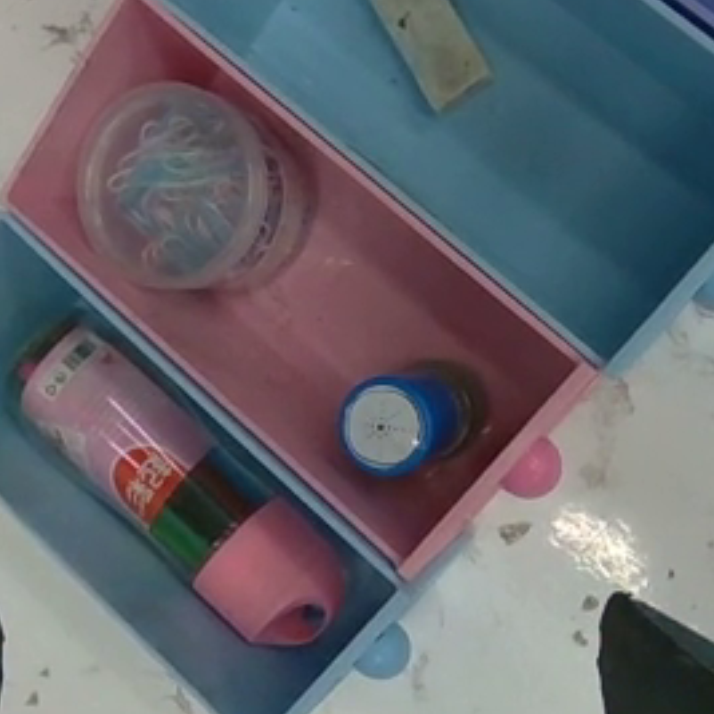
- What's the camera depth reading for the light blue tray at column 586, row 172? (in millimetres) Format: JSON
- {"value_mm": 320}
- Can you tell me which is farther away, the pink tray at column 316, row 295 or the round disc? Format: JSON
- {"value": "pink tray"}
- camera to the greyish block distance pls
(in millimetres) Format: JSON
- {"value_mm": 317}
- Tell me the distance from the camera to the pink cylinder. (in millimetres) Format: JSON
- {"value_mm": 335}
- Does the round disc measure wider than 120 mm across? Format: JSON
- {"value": false}
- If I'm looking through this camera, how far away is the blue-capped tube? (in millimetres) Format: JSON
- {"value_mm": 284}
